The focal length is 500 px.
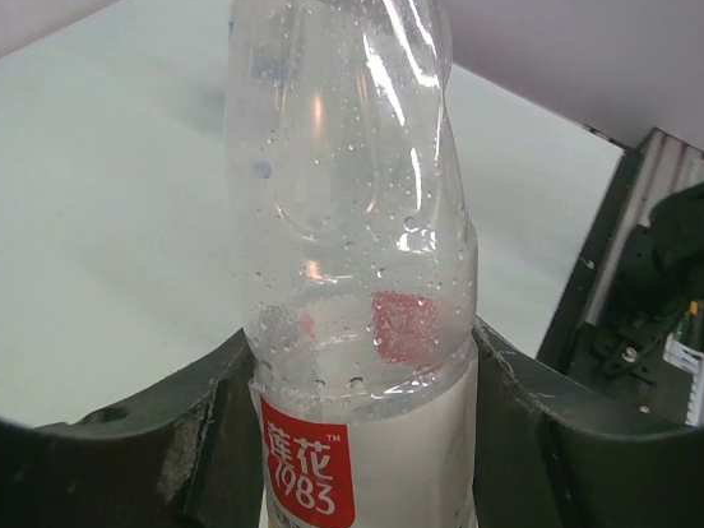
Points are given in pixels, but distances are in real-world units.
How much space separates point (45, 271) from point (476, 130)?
0.518 meters

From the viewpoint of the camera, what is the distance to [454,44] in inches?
30.78

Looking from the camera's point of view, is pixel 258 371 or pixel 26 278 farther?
pixel 26 278

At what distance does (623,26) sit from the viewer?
637mm

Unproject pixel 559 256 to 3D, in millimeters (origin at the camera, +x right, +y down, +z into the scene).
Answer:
(236, -8, 556)

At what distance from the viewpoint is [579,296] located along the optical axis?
530mm

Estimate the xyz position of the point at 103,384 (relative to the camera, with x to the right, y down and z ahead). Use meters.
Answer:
(-0.206, 0.100, 0.422)

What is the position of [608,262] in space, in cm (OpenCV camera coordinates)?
(29.4, -0.2, 55.4)

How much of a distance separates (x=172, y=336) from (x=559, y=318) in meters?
0.382

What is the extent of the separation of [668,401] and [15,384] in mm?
582

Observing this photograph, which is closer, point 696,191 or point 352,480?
point 352,480

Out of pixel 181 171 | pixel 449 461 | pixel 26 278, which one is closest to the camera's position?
pixel 449 461

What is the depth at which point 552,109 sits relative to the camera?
764mm

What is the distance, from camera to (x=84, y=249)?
1.599 feet

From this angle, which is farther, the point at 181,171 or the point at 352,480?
the point at 181,171

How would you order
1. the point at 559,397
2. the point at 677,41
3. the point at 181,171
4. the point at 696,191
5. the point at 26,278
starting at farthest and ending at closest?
the point at 677,41 > the point at 181,171 > the point at 26,278 > the point at 696,191 > the point at 559,397

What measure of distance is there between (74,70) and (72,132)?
107 mm

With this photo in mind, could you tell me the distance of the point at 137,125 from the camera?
1.910ft

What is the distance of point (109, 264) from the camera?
482 mm

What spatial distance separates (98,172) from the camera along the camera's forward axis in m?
0.539

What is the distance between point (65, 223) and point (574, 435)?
0.541 meters

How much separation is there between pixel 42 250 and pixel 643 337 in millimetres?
593

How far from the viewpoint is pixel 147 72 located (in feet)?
2.083
